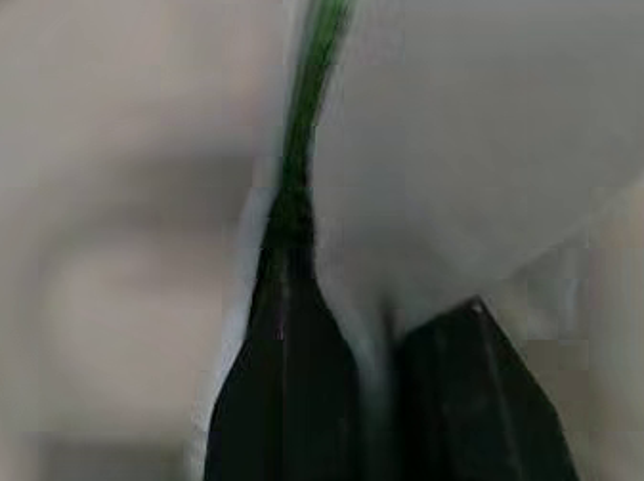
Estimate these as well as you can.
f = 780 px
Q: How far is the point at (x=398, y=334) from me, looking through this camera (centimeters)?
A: Approximately 7.3 cm.
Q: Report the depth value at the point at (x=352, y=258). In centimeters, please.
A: Approximately 7.0 cm.
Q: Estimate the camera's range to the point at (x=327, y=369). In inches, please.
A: Approximately 2.7 in.
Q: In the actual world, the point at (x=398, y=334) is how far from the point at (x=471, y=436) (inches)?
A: Approximately 0.4 in.
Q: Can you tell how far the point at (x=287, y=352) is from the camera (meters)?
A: Approximately 0.064 m.
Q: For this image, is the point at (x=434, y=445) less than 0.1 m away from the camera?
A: Yep.
